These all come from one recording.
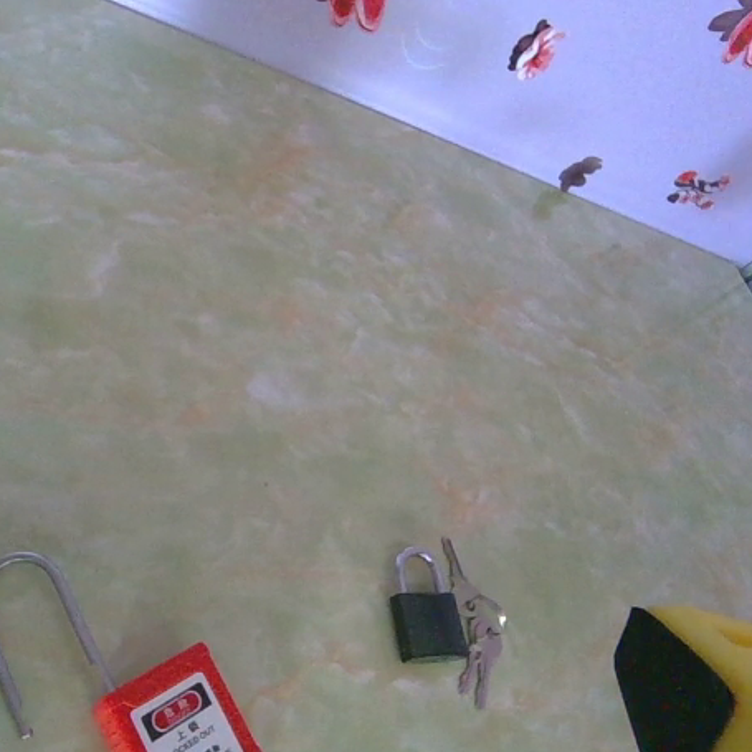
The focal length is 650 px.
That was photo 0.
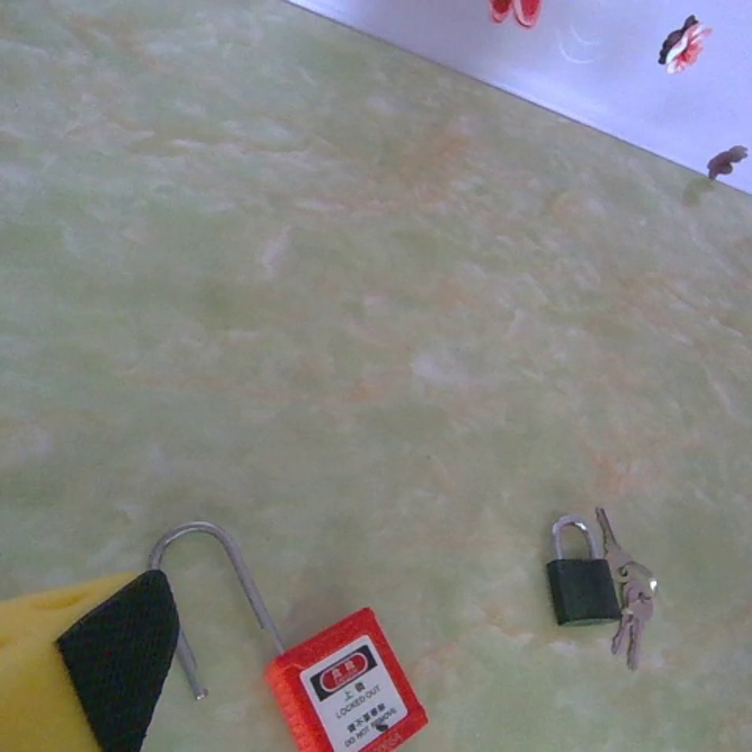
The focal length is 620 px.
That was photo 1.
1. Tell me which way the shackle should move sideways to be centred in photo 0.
right
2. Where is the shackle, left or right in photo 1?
left
